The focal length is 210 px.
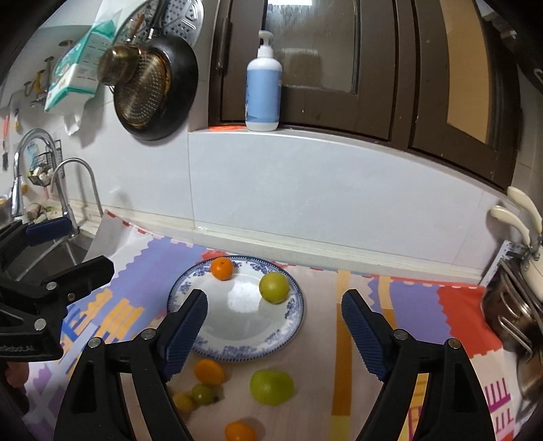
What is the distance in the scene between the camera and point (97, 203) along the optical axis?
0.347 meters

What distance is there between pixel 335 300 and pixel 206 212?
11.86 inches

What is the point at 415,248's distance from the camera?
13.71 inches

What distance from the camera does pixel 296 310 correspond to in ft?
1.008

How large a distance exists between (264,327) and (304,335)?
0.060m

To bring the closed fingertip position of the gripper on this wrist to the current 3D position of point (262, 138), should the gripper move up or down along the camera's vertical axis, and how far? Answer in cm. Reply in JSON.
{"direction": "up", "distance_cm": 19.1}

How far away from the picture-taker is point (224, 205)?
393 millimetres

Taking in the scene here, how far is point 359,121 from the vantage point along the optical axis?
321 mm

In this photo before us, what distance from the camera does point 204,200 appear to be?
39.7 centimetres

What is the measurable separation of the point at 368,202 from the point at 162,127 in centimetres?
39.5

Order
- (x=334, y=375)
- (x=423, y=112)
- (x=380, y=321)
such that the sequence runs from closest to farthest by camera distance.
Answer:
(x=380, y=321), (x=334, y=375), (x=423, y=112)

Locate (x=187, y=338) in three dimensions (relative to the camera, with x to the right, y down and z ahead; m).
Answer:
(-0.040, 0.048, 0.081)

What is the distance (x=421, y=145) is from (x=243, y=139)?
33.8 centimetres

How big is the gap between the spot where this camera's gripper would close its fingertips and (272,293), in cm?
18.6

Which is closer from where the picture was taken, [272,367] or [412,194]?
[272,367]

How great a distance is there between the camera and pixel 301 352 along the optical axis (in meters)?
0.254

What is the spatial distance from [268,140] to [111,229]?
410 mm

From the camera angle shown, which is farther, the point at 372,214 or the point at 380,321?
the point at 372,214

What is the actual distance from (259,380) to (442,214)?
40.1cm

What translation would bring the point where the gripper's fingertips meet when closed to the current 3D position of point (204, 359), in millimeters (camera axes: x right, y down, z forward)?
(-87, 117, 81)

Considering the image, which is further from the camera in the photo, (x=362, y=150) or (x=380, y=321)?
(x=362, y=150)

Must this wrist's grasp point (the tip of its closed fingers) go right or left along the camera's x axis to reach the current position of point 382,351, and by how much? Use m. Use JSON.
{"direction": "right", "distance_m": 0.042}

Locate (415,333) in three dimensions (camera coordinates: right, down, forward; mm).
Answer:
(242, 172, 268)

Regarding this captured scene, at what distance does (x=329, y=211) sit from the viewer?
0.354 meters

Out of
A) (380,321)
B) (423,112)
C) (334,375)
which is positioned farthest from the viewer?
(423,112)

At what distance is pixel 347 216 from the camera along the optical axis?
1.152 feet

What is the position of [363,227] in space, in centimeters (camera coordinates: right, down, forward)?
(16.0, -1.1, 35.3)
